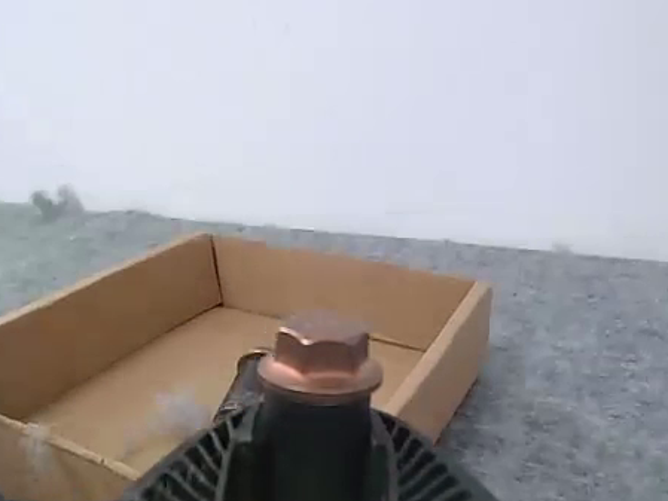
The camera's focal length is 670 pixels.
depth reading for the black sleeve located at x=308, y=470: 0.106 meters.
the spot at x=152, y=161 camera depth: 0.461 meters.
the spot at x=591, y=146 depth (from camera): 0.370 meters.
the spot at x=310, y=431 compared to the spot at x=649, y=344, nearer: The spot at x=310, y=431.
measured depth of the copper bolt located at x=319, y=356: 0.104 meters.
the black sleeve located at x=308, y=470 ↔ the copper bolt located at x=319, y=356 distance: 0.019 meters.
